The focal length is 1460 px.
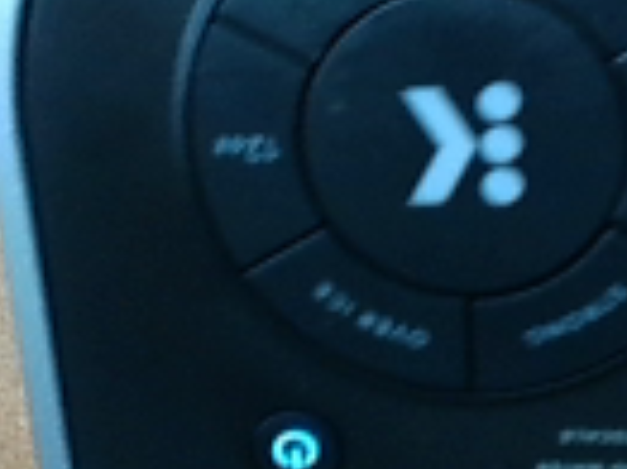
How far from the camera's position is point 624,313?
0.177 meters

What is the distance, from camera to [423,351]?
0.183 metres

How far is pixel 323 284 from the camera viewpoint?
7.14 inches

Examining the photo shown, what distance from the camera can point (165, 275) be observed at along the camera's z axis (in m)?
0.185

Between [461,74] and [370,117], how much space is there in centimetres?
1.2

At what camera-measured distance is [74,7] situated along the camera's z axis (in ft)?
0.571

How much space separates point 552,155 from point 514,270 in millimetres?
15

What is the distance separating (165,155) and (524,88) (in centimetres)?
4.4

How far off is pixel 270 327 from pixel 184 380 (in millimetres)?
14

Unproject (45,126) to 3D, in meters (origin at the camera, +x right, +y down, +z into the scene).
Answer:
(-0.033, -0.013, 0.180)

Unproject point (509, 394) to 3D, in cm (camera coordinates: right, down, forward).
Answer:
(2.5, 2.0, 18.4)

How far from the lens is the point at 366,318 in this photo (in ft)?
0.597

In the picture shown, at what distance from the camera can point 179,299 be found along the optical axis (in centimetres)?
18.6

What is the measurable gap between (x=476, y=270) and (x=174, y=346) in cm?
4.1

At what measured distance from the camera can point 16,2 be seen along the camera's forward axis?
6.88 inches

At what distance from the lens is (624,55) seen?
0.166 meters

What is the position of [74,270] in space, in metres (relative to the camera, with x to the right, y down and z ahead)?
(-0.030, 0.005, 0.187)

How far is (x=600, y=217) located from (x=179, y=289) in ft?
0.175
